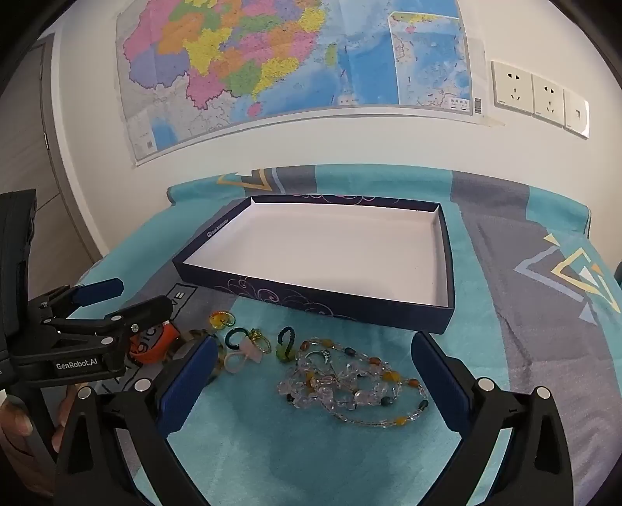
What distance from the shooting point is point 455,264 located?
0.228 meters

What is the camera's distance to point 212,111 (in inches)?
16.34

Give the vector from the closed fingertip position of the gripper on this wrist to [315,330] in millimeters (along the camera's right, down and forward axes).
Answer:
(1, 15, 65)

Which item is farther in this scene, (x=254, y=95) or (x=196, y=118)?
(x=196, y=118)

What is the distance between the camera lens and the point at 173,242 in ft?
1.207

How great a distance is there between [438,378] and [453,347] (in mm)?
102

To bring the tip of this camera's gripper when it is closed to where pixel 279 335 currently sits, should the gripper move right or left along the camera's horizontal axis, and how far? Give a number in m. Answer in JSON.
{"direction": "left", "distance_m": 0.028}

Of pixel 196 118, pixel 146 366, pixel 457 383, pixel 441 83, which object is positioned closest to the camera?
pixel 457 383

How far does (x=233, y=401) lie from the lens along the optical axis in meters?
0.150

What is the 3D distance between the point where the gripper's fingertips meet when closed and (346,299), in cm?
6.0

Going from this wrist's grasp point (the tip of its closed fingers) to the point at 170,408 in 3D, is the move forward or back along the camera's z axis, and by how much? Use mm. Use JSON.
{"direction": "back", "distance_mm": 71}

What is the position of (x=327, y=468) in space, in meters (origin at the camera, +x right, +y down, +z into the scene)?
(0.008, 0.120, 0.106)

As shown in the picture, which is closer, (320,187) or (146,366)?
(146,366)

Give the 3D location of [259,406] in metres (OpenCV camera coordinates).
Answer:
(-0.038, 0.097, 0.146)

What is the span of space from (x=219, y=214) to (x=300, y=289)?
0.295 m

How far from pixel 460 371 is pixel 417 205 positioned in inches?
10.54

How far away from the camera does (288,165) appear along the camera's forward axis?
0.454 metres

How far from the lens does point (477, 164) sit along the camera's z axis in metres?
0.327

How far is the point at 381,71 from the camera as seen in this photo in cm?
28.7

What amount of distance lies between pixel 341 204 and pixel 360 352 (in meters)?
0.229

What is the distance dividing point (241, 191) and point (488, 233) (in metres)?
0.486

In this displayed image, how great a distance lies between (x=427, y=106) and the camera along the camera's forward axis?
0.992 ft

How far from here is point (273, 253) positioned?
28.9 cm

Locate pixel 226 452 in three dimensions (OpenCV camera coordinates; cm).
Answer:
(-5.8, 12.4, 11.8)

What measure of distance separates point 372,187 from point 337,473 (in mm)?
416

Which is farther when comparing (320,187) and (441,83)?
(320,187)

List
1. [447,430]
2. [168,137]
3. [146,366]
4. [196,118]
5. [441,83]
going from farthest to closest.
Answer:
1. [168,137]
2. [196,118]
3. [441,83]
4. [146,366]
5. [447,430]
